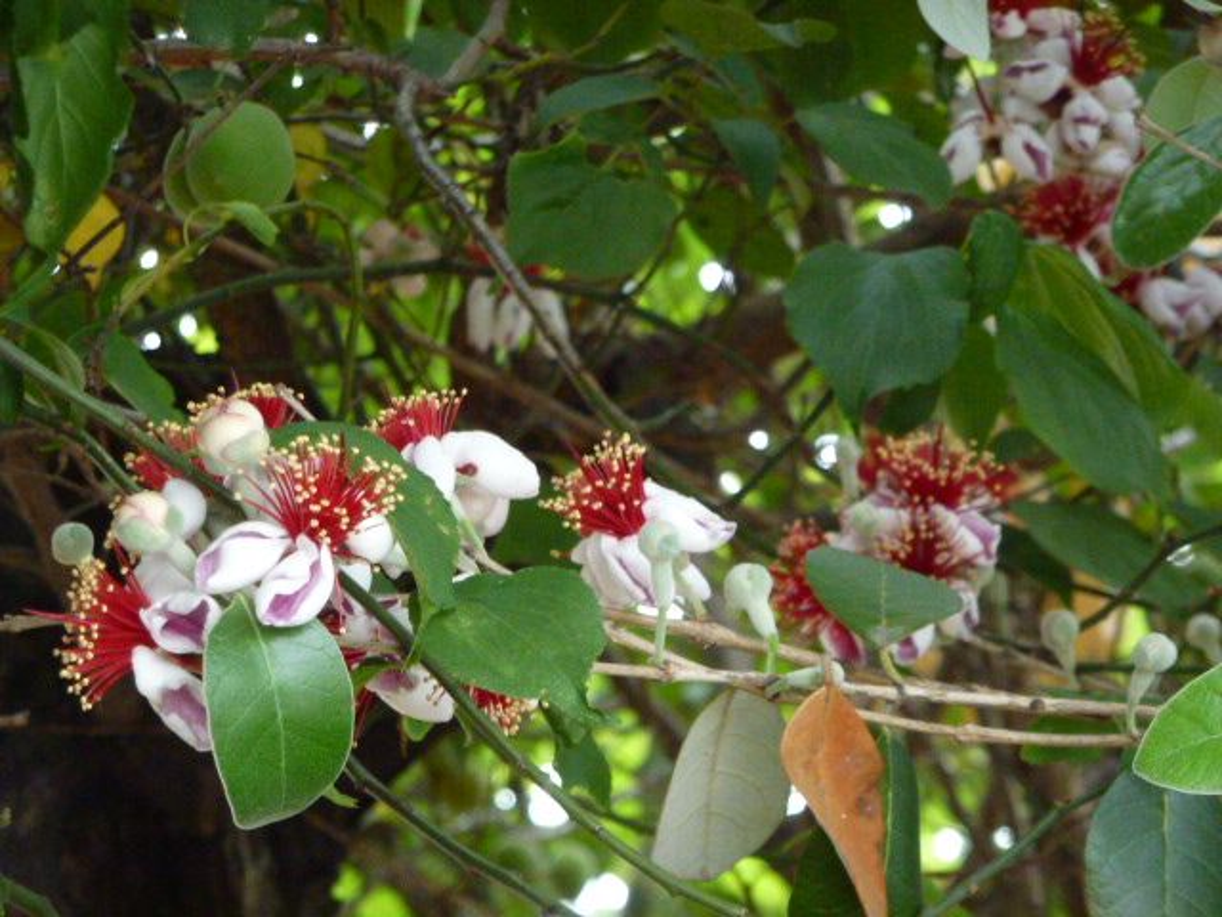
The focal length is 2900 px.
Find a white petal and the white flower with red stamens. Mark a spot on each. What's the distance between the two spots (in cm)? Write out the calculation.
White petal: at (172, 696), depth ≈ 67.3 cm
White flower with red stamens: at (300, 528), depth ≈ 67.6 cm
Gap in the image plane ≈ 4.9 cm
Depth gap = 67.6 − 67.3 = 0.3 cm
Distance = √(gap in the image plane² + depth gap²) = √(4.9² + 0.3²) = 4.9 cm
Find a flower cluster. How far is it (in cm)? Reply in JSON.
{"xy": [273, 549], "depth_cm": 65.8}
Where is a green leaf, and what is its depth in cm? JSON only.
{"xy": [275, 713], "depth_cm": 64.4}
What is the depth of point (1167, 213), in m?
0.857
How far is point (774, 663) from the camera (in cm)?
74.6
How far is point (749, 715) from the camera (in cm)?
78.3
